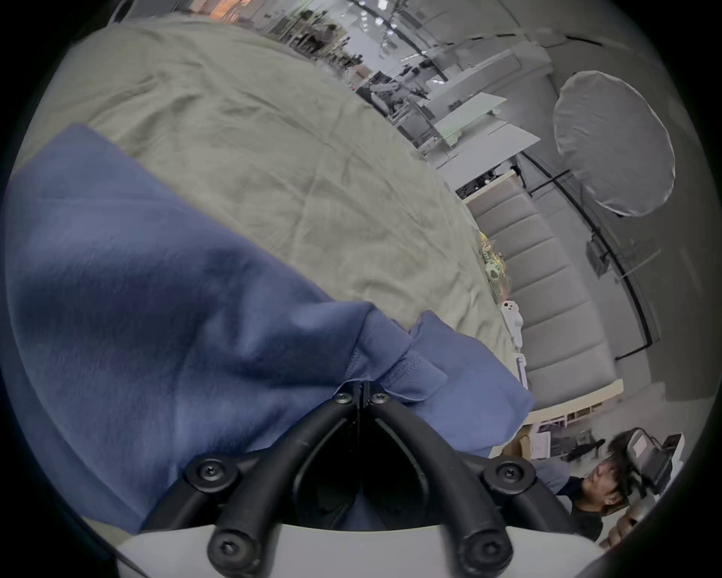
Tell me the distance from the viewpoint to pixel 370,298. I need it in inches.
Looks like 6.5 inches.
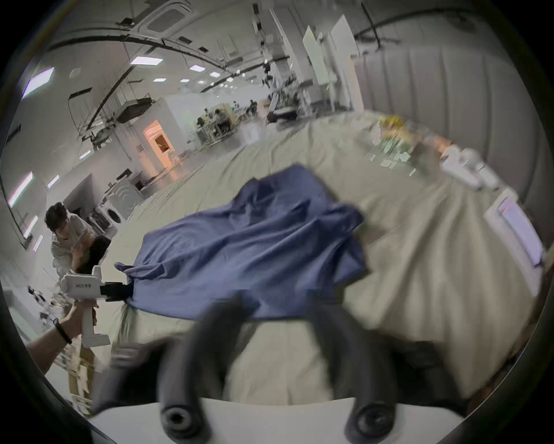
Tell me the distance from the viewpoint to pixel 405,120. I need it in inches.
Looks like 18.5 inches.
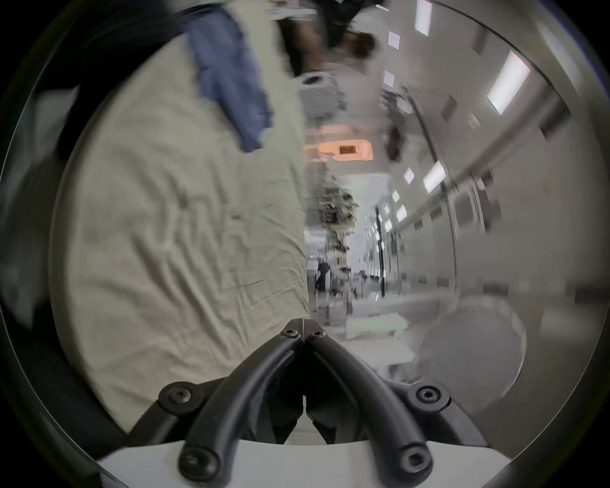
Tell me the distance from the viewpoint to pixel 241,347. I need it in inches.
Looks like 17.2 inches.
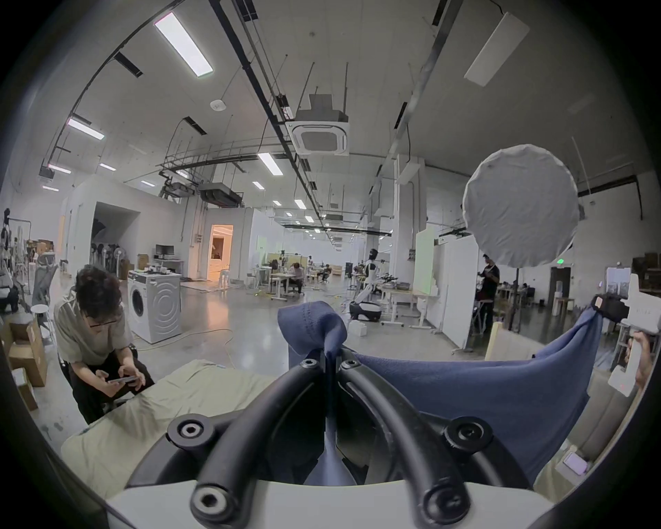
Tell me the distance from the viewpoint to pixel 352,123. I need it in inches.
Looks like 187.9 inches.
